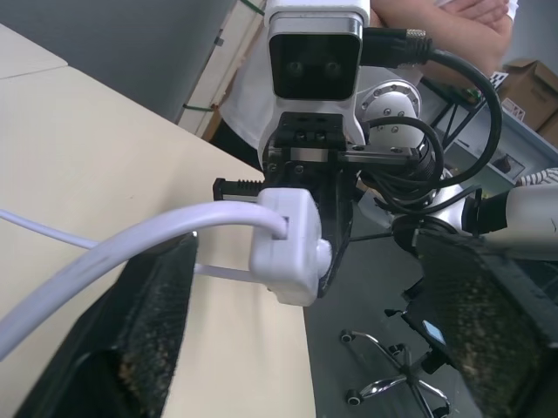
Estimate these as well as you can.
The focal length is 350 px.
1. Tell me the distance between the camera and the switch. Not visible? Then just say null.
around 89mm
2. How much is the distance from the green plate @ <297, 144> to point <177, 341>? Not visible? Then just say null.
null
